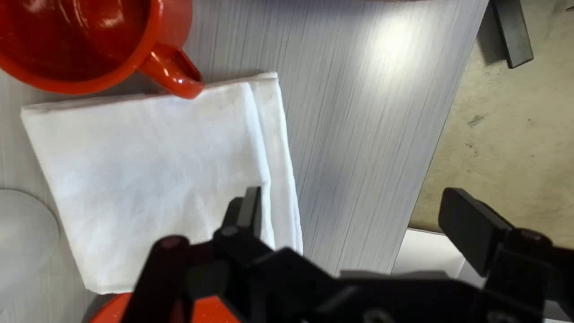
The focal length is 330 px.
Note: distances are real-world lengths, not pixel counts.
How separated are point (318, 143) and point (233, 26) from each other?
0.10 meters

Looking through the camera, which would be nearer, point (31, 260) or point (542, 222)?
point (31, 260)

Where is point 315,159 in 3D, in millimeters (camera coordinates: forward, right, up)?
(244, 21, 2)

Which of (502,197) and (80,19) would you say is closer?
(80,19)

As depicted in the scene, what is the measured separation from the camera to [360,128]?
23.7cm

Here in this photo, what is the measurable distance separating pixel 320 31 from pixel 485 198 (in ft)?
4.45

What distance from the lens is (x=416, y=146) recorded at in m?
0.24

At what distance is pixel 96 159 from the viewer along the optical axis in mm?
221

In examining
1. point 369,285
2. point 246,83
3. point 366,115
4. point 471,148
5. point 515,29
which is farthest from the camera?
point 471,148

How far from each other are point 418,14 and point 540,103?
4.193 ft

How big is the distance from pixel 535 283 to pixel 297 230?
16.6 cm

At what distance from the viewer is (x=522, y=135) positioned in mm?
1224

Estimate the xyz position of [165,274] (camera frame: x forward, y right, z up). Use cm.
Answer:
(9.2, -3.4, -3.2)

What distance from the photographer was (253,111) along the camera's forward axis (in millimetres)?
210

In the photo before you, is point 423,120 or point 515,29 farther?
point 515,29

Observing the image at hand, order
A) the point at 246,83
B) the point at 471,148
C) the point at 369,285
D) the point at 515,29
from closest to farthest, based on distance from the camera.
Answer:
the point at 369,285 → the point at 246,83 → the point at 515,29 → the point at 471,148

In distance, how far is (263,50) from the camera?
0.22 metres

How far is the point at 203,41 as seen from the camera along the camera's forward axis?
218 millimetres

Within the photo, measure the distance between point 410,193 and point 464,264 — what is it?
3.942 feet

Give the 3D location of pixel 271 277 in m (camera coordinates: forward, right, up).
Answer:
(0.089, -0.004, -0.031)

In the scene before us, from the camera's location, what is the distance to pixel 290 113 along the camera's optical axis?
23.3 centimetres

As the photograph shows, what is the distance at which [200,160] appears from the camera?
22.3cm

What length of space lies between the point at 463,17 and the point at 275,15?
4.81 inches
